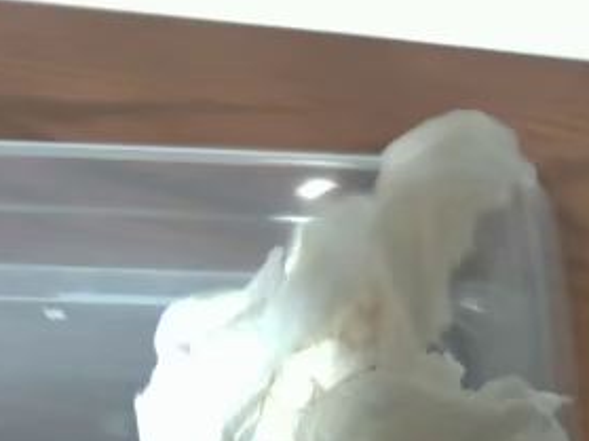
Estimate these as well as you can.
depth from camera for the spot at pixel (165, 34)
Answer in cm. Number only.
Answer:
43.3
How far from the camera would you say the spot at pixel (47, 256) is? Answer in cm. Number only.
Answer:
34.3
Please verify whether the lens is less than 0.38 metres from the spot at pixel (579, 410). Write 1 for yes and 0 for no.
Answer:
1
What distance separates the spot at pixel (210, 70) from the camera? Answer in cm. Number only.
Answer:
41.3
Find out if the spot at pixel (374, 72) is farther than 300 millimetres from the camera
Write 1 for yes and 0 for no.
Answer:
1
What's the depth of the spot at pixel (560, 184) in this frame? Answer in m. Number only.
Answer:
0.344
